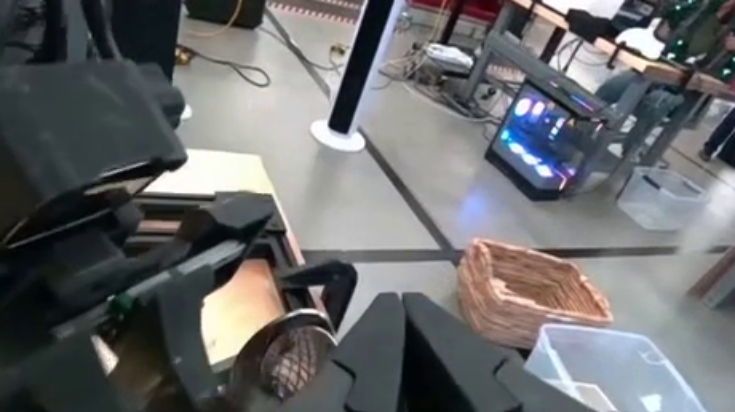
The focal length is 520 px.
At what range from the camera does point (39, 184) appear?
0.404 ft

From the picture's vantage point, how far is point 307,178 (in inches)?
92.59

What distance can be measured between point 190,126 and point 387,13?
3.464ft

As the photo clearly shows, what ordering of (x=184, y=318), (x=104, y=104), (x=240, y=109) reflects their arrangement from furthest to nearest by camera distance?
(x=240, y=109), (x=184, y=318), (x=104, y=104)

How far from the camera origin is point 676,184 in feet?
10.505

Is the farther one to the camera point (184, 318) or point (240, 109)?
point (240, 109)

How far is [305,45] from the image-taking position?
390.7cm

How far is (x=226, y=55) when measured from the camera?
10.769 ft

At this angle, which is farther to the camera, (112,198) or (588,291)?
(588,291)

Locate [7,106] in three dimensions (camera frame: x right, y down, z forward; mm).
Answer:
(-87, -24, 123)

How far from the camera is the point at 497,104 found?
3.773m

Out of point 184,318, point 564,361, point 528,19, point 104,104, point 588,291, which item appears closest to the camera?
point 104,104

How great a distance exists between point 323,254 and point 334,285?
145.9cm

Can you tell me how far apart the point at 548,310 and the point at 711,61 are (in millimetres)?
2160

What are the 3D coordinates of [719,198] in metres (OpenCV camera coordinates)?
(2.599, -0.049, 3.888)

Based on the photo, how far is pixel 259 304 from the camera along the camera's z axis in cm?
44.2

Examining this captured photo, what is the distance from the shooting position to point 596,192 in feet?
10.799

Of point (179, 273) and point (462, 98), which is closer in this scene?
point (179, 273)

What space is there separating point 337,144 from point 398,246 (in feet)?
2.693

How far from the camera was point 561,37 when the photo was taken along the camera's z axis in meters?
3.447

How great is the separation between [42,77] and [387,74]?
12.656ft

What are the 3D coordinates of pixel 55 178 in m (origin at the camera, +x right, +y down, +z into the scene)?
(-0.076, -0.007, 0.124)

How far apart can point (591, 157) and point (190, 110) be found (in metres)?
2.114
